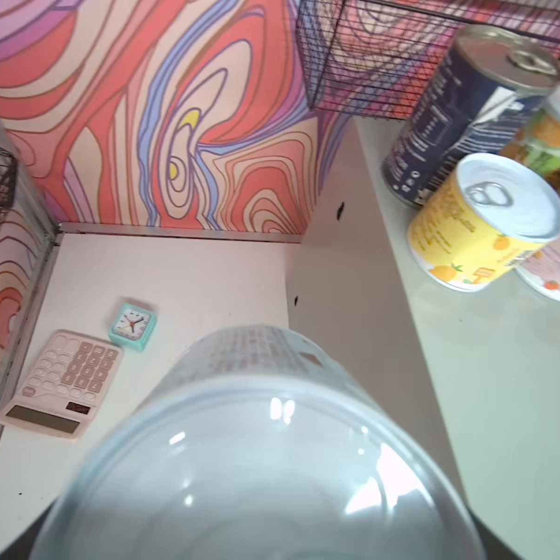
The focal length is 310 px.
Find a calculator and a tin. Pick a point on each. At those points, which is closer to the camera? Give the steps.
Calculator: pixel (60, 391), depth: about 47.1 cm
Tin: pixel (496, 76), depth: about 19.5 cm
Compare the depths: 19.5 < 47.1
Answer: tin
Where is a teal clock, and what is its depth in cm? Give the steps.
Location: (135, 321)
Edge pixels: (116, 319), (149, 335)
Size in the image = sqrt((149 - 116)^2 + (335 - 319)^2) = 37 px
True size: about 6.6 cm
Depth = focal length * true size / size in the image = 310 * 6.6 / 37 = 55.3 cm
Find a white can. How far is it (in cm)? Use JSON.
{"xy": [260, 461], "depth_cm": 6.0}
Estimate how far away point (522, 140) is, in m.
0.260
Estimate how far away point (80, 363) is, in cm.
50.1
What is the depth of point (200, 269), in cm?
63.7
